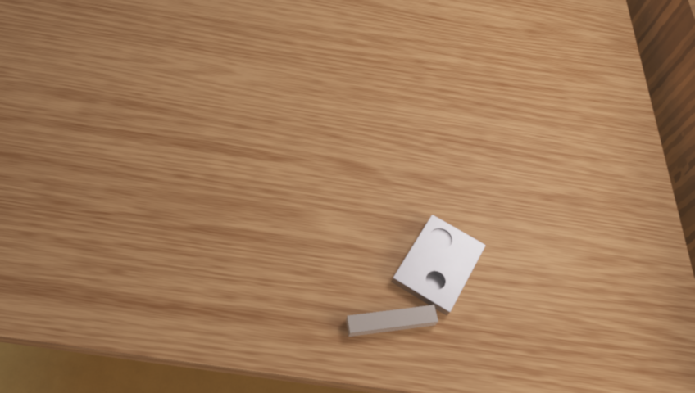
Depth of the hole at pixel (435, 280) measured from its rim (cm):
1.7 cm
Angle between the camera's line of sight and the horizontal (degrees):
58 deg
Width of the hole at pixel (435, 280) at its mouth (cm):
3.4 cm
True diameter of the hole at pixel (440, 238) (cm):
4.0 cm
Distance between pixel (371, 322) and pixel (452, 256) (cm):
18.5 cm
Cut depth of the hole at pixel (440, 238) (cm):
0.5 cm
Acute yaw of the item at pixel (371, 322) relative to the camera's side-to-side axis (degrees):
9 deg
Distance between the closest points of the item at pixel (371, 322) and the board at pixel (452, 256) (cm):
0.4 cm
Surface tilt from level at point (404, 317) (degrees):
0 deg
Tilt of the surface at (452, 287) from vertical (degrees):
90 deg
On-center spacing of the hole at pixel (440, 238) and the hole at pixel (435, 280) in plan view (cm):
7.9 cm
